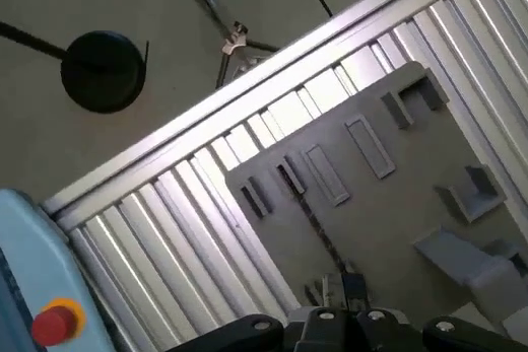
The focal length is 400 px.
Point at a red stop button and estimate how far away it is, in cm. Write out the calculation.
Position in the image: (55, 325)
Opposite edges: (46, 309), (62, 342)
Apparent size = √((62 - 46)² + (342 - 309)²) = 37 px
Physical size ≈ 2.9 cm
Distance from the camera = focal length · physical size / apparent size = 400 · 2.9 / 37 = 31.4 cm
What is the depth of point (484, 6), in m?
0.365
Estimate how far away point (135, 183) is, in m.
0.367
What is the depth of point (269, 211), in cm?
35.8
